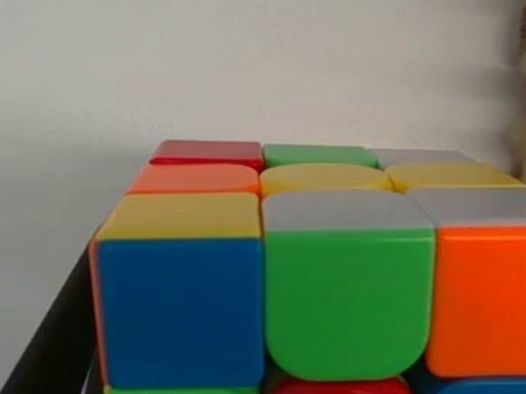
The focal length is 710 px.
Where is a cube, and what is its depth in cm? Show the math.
Position in the image: (350, 237)
Edge pixels: (266, 286), (431, 283)
Size in pixels = √((431 - 266)² + (286 - 283)²) = 165 px
Actual size ≈ 1.9 cm
Depth = focal length × actual size / size in pixels = 710 × 1.9 / 165 = 8.2 cm
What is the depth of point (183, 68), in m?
0.177
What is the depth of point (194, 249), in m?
0.078
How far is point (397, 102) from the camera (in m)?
0.175
